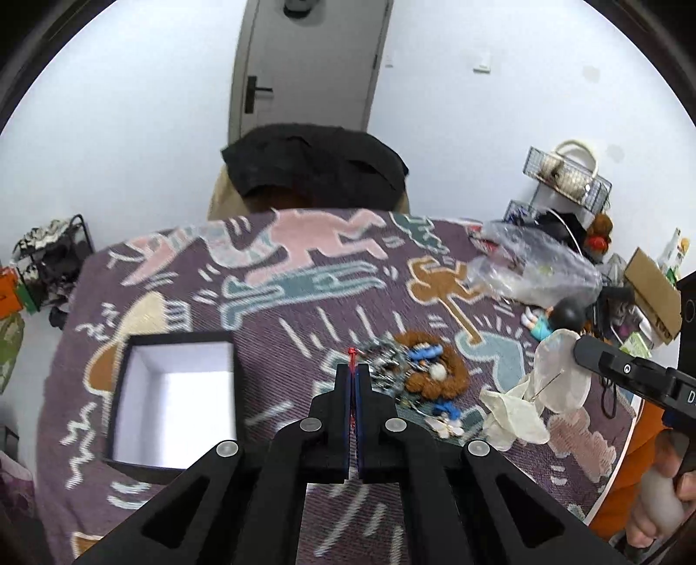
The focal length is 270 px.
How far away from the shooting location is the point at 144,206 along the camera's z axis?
3.935 feet

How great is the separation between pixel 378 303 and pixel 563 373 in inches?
9.88

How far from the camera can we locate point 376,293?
364 mm

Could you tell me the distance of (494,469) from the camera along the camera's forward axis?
0.054m

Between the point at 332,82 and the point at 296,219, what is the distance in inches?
56.63

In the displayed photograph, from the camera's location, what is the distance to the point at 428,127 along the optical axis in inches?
42.85

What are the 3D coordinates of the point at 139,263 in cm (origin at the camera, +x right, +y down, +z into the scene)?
(-33.1, -6.1, 32.1)

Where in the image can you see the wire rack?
(565, 173)

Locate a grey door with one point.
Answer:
(309, 60)

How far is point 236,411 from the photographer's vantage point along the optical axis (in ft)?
0.531

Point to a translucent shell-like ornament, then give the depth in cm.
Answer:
(561, 370), 12.5 cm

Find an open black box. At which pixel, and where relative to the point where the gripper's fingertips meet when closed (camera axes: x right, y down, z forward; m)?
(173, 391), offset (-0.167, 0.050, 0.074)

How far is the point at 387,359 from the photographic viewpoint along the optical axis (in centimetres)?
25.4

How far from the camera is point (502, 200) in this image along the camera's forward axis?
2.836 ft

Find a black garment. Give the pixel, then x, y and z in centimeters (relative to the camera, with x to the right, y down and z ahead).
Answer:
(313, 160), at (-9.0, -35.2, 59.5)

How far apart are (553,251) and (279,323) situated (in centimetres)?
49.3

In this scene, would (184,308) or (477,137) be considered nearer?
(184,308)

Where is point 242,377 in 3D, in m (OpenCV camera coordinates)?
(-0.097, 0.068, 0.219)

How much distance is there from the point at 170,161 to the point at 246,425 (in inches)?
63.33

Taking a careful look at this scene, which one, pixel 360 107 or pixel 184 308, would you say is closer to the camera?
pixel 184 308

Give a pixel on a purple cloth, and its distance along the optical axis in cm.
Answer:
(304, 330), 29.6 cm

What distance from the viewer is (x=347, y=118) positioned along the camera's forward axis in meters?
1.443
